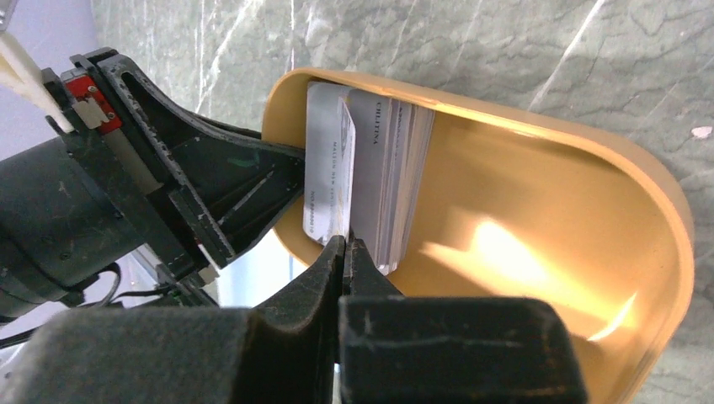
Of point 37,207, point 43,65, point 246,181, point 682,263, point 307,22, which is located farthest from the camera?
point 43,65

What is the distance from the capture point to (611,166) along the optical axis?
12.8cm

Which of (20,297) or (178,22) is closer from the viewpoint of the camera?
(20,297)

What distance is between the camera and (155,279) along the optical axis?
1.933 feet

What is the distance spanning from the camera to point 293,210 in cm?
22.0

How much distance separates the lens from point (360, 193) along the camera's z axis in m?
0.169

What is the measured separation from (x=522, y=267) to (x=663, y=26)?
98 mm

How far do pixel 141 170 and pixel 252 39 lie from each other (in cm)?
16.5

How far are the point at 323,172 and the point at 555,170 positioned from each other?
4.18 inches

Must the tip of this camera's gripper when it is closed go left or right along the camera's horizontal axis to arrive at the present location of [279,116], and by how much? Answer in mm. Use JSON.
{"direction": "left", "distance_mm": 40}

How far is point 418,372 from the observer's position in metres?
0.030

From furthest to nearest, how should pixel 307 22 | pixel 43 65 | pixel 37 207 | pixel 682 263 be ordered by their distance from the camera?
1. pixel 43 65
2. pixel 307 22
3. pixel 37 207
4. pixel 682 263

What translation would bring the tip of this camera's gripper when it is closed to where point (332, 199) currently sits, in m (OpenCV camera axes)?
(-0.010, -0.019, 0.039)

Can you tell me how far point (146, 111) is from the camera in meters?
0.141

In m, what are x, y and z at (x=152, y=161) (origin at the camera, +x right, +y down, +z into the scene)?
(-0.084, -0.016, 0.145)

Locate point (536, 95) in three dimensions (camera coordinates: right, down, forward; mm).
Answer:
(68, -41, 143)

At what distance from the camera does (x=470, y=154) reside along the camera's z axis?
0.538 ft

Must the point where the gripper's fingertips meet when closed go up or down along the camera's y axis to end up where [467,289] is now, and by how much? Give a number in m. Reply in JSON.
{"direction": "down", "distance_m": 0.025}

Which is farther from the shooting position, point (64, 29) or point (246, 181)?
point (64, 29)

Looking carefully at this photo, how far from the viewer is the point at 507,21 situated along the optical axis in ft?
0.474

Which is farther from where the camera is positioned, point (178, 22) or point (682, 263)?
point (178, 22)

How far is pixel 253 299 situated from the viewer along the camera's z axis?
1.073ft

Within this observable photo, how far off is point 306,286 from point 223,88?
0.271 metres

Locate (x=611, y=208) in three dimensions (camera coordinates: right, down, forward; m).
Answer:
(0.090, 0.003, 0.131)

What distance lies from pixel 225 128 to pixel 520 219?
0.157 m

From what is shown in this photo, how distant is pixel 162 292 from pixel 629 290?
53.4cm

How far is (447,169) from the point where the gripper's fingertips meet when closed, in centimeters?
6.1
